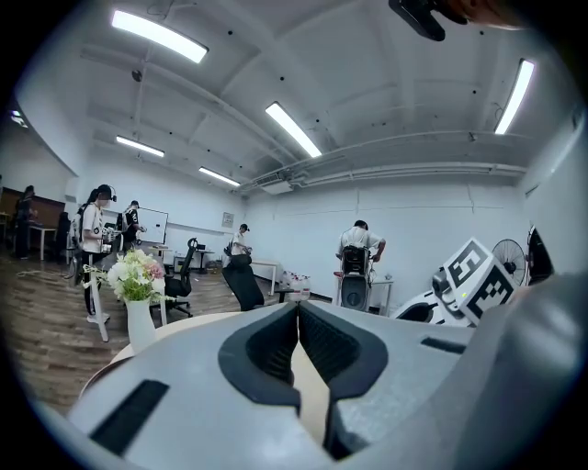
Question: is the spot at pixel (240, 195) closer than 10m to the camera
(Y/N)
Answer: Y

Question: Quick one: depth of the spot at pixel (243, 299)?
Answer: 1.29m or so.

Question: Please report the distance between the lens and the spot at pixel (422, 203).
Answer: 2.24m, roughly.

